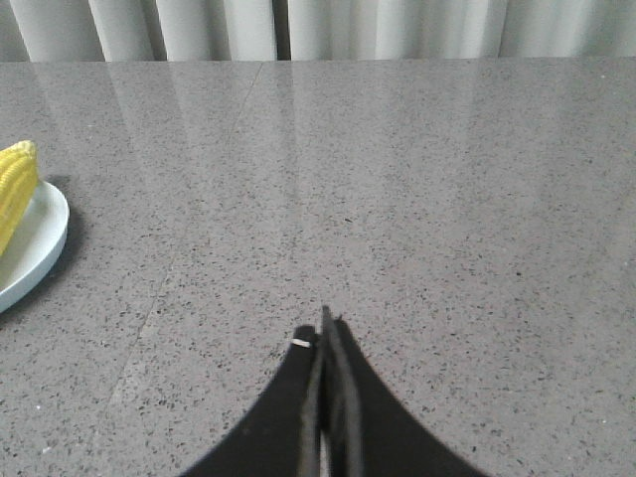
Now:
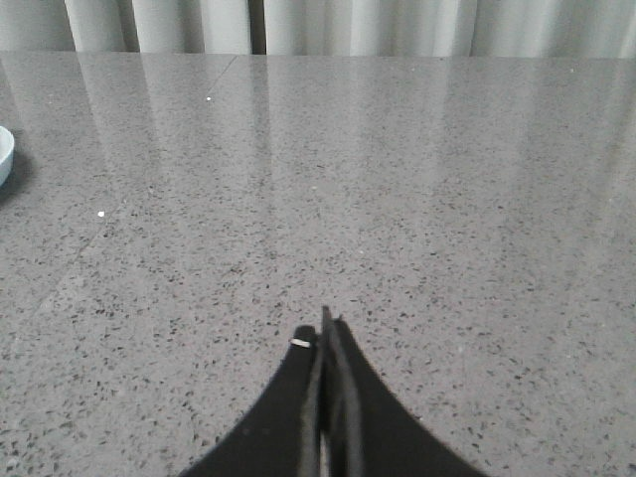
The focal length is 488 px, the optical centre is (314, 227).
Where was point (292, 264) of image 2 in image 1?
hidden
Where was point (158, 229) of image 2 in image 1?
[204, 303]
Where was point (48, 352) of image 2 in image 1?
[124, 448]
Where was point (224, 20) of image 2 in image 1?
[248, 26]
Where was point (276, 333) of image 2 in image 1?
hidden
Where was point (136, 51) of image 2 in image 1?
[164, 59]
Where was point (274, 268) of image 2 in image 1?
hidden
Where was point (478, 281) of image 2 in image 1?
[494, 368]
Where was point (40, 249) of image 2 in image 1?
[103, 329]
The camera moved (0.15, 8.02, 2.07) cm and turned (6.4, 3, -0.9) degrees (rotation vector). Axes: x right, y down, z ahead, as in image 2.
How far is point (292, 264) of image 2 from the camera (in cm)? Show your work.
In image 1: hidden, so can't triangulate
Estimated depth ≈ 25.0 cm
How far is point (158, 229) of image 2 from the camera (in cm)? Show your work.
In image 1: (204, 303)
Lens distortion: small
Corrected for the turn = (204, 303) rotated by (-6.4, -3, 0.9) degrees = (172, 359)
Shift in y = 359 − 229 = 130 px
Pixels from centre = 359 − 227 = 132 px
Depth = (focal length × move down − pixels from centre × move ahead) ÷ shift = (488 × 8.02 − 132 × 2.07) ÷ 130 = (3913.76 − 273.24) ÷ 130 = 3640.52 ÷ 130 = 28.0 cm
